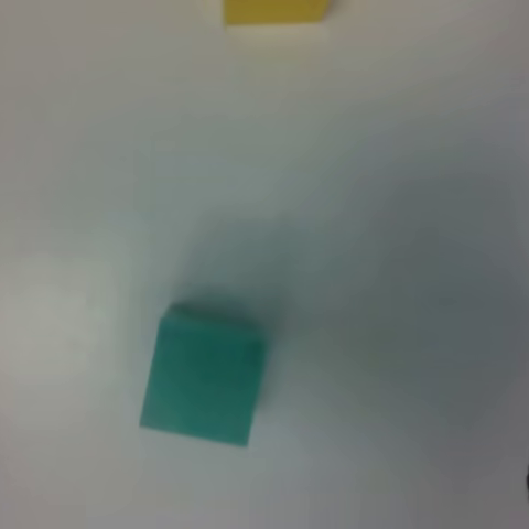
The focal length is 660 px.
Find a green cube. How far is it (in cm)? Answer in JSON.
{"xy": [204, 376], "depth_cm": 23.7}
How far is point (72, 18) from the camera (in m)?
0.270
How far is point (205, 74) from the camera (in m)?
0.271
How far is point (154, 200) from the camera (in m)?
0.271
